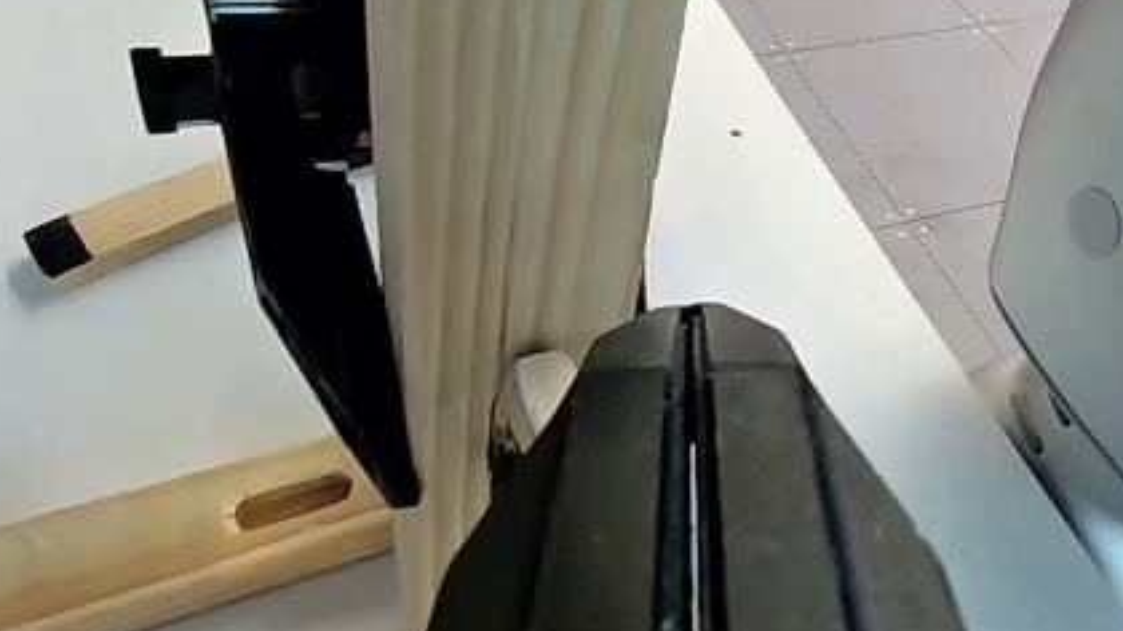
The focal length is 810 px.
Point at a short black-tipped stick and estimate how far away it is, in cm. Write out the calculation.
Position in the image: (148, 215)
Endpoints: (123, 195), (148, 254)
Apparent span = √((148 - 123)² + (254 - 195)²) = 64 px
Real span ≈ 2.2 cm
Depth = focal length · real span / apparent span = 810 · 2.2 / 64 = 27.8 cm
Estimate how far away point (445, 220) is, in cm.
11.5
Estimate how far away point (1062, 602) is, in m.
0.268
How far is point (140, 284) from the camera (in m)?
0.285
